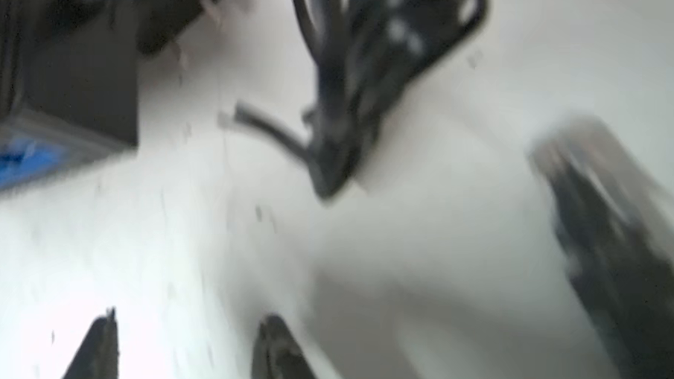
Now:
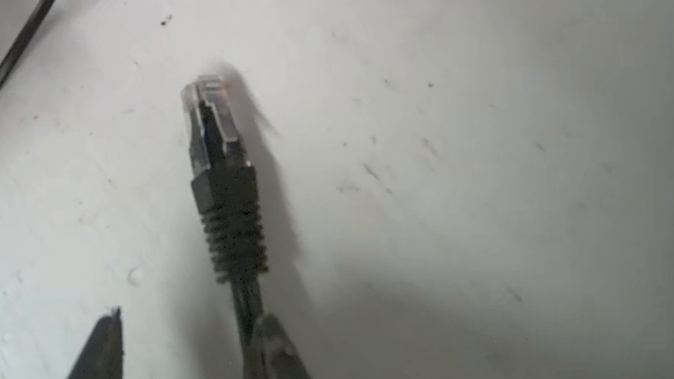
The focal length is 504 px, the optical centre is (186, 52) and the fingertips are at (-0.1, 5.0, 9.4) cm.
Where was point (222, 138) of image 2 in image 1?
[614, 215]
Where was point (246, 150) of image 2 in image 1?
[650, 234]
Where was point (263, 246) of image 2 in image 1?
out of view
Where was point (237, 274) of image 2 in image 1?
out of view
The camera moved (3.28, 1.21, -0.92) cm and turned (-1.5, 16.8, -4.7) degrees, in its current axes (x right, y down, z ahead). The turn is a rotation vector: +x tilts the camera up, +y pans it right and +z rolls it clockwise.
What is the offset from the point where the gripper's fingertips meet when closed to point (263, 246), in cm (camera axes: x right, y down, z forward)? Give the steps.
In image 1: out of view, so can't triangulate
Estimated depth ≈ 11.0 cm
Right of the camera ≈ 1.7 cm
Down from the camera ≈ 4.0 cm
From the fingertips = (right, down, depth) - fingertips = (1.7, 4.0, 11.0) - (-0.1, 5.0, 9.4) = (1.8, -1.0, 1.6) cm
Between the fingers? no
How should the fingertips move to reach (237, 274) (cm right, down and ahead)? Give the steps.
In image 1: out of view, so can't triangulate
Estimated depth ≈ 10.8 cm
Right of the camera ≈ 1.1 cm
Down from the camera ≈ 4.5 cm
From the fingertips = (right, down, depth) - fingertips = (1.1, 4.5, 10.8) - (-0.1, 5.0, 9.4) = (1.2, -0.5, 1.4) cm
Between the fingers? maybe
